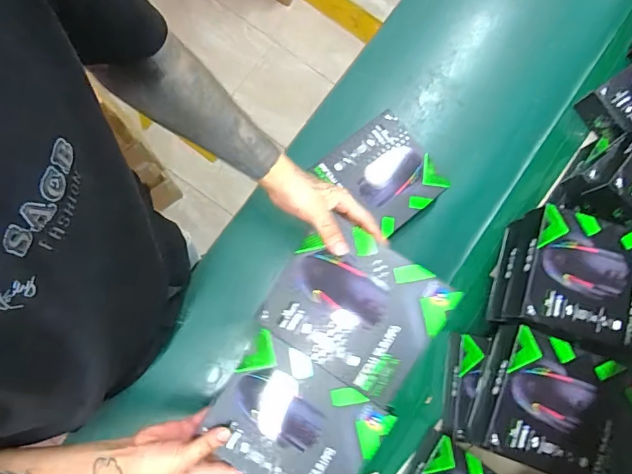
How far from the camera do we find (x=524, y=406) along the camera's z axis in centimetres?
51.4

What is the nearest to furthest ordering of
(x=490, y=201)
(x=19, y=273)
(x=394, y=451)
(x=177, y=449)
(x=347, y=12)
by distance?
(x=19, y=273)
(x=177, y=449)
(x=394, y=451)
(x=490, y=201)
(x=347, y=12)

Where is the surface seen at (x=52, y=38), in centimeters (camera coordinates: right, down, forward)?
(-13.9, -10.4, 22.7)

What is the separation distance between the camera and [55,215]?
25.1cm

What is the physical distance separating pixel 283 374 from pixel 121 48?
362 mm

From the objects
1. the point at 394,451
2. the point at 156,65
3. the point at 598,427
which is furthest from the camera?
the point at 394,451

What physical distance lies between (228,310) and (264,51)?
3.736 ft

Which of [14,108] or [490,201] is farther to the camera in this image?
[490,201]

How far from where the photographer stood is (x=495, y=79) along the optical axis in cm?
76.5

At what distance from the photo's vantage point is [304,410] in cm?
48.2

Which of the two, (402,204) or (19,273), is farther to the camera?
(402,204)

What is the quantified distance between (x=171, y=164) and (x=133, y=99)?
3.328 feet

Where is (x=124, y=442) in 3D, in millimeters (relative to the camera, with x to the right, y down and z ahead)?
(-224, 240, 481)

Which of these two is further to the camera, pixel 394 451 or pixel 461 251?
pixel 461 251

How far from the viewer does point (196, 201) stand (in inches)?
55.65

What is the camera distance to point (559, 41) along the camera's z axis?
78.3 cm

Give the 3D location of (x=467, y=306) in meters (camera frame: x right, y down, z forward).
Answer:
(0.266, 0.123, 0.741)

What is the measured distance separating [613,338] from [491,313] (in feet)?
0.491

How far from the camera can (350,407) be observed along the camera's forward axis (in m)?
0.474

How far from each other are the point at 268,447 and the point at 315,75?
128.8 cm

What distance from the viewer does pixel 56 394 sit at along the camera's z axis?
35.3cm

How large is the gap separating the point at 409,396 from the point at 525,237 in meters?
0.302

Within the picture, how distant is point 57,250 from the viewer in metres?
0.263
